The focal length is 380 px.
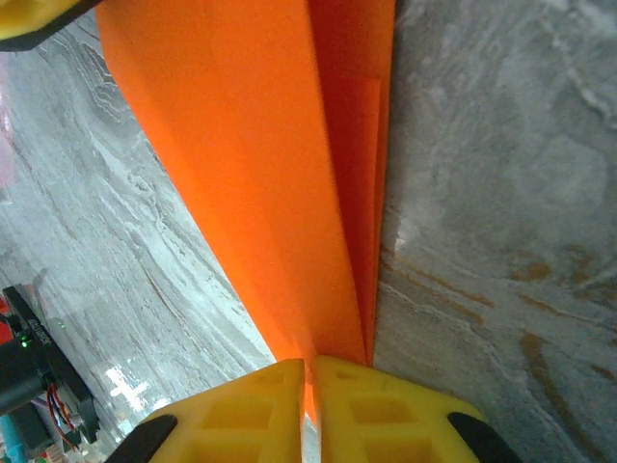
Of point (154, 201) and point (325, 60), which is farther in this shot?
point (154, 201)

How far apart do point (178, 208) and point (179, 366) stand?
0.08m

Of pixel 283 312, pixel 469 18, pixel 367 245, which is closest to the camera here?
pixel 469 18

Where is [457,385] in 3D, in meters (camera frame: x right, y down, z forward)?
(0.027, 0.028, 0.069)

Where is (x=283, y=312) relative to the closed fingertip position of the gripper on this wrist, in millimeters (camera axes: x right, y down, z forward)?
(-8, -15, 2)

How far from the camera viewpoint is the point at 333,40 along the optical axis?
61 millimetres

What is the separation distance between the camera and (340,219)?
7.2 cm

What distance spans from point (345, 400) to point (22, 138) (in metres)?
0.23

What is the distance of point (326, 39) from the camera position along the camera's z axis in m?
0.06

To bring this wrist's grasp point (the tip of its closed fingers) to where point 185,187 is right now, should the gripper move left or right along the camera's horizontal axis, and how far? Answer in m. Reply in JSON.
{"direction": "left", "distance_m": 0.037}

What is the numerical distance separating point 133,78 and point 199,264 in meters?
0.06

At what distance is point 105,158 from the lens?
140 millimetres

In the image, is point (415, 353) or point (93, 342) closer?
point (415, 353)

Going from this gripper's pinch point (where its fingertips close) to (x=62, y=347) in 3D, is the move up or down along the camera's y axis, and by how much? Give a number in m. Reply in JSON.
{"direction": "down", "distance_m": 0.068}

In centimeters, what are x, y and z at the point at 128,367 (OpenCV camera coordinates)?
(-10.2, 7.7, 21.0)

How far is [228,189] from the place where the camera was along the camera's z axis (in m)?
0.10

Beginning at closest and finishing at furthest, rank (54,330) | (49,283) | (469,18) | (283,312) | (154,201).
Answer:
(469,18)
(283,312)
(154,201)
(49,283)
(54,330)

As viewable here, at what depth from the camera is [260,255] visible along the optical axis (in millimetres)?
94

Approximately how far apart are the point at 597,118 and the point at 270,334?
8.4cm

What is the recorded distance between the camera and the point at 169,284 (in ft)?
0.45

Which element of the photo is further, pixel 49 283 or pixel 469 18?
pixel 49 283

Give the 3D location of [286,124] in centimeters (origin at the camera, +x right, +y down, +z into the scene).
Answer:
(-0.5, -2.1, 7.4)

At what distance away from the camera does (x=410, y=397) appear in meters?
0.07

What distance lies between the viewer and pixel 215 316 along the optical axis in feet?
0.40

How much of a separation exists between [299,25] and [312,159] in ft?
0.08

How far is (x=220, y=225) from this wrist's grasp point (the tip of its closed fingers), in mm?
46

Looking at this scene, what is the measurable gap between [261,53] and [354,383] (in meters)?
0.07
